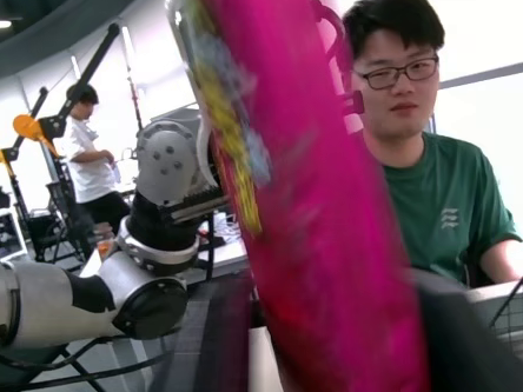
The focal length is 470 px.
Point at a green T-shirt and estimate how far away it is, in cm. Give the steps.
Pixel: (454, 216)
Edges: (424, 149), (472, 265)
Span in the image = sqrt((472 - 424)^2 + (265 - 149)^2) = 126 px
Physical span: about 25.7 cm
Distance = focal length * physical span / span in the image = 470 * 25.7 / 126 = 95.9 cm
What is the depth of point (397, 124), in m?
0.863
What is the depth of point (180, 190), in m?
0.339
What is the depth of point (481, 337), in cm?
6.3
